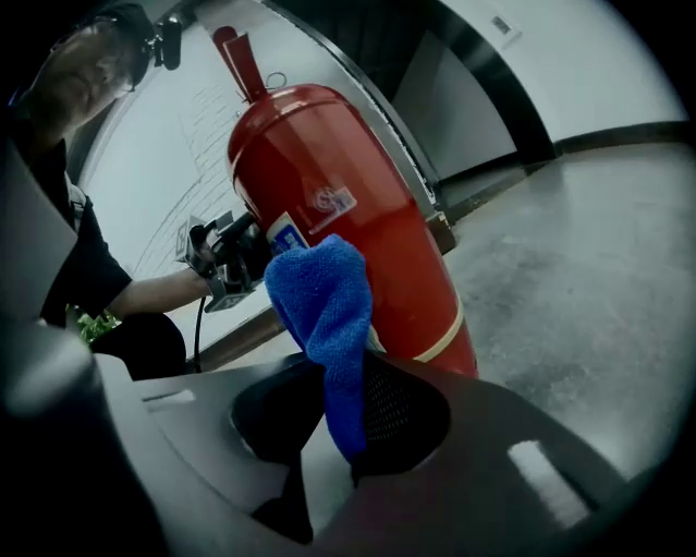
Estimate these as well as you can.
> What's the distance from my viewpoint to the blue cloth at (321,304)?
8.7cm
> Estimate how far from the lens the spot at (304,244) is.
10.3cm
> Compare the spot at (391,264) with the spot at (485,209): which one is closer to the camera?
the spot at (391,264)
